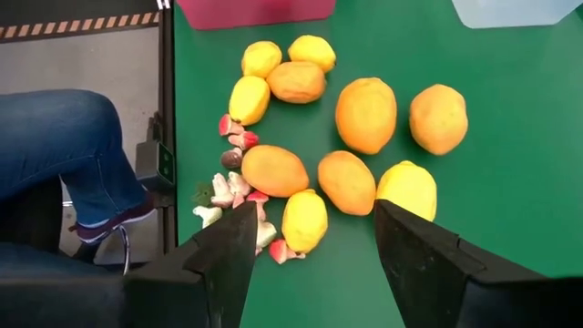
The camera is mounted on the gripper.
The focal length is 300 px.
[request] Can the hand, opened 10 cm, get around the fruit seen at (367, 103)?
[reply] yes
